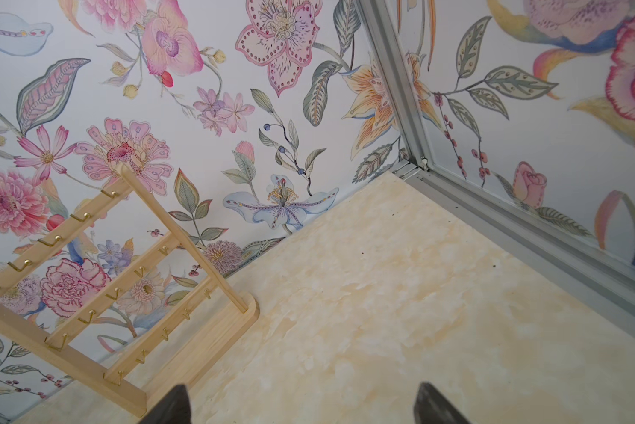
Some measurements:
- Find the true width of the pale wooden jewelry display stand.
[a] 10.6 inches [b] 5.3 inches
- [a] 10.6 inches
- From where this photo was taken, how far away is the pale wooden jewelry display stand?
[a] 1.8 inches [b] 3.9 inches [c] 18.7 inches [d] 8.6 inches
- [c] 18.7 inches
